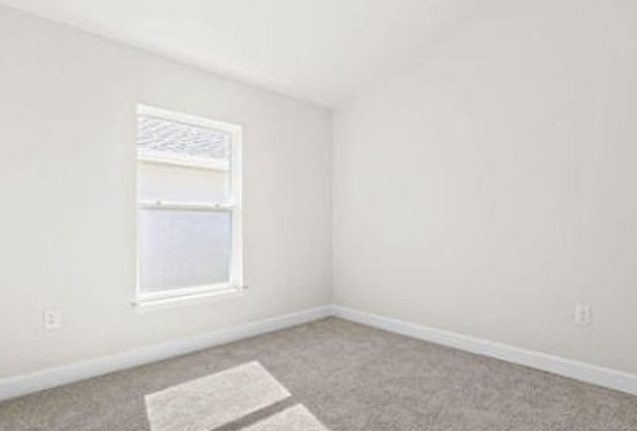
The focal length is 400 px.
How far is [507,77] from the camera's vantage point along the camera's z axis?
3.06m

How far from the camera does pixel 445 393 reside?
250 cm

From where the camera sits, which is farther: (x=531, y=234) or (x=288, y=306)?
(x=288, y=306)

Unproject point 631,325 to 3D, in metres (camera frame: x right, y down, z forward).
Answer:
(2.01, 0.70, 2.47)

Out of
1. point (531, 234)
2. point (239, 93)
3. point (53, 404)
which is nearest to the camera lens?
point (53, 404)

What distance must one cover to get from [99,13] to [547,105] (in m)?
3.11

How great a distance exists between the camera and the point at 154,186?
10.8ft

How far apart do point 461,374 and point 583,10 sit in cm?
265

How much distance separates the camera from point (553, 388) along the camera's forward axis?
2531 millimetres

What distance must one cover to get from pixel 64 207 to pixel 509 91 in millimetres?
3292

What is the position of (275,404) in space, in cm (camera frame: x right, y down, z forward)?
(-25, 113, 239)

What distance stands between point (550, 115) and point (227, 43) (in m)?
2.44

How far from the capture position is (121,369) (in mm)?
2960

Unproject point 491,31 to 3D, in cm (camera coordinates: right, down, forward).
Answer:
(138, -145, 314)

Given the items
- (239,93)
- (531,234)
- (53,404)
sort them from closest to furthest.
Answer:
(53,404) → (531,234) → (239,93)

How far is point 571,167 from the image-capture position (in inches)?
108

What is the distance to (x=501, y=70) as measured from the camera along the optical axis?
309 centimetres

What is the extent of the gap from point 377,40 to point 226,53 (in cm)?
127

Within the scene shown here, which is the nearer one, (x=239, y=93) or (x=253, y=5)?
(x=253, y=5)

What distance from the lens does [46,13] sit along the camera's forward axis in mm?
2665

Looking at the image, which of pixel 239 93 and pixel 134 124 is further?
pixel 239 93

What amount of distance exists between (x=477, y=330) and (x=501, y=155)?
143 cm

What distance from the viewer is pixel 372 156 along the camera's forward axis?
13.4 ft
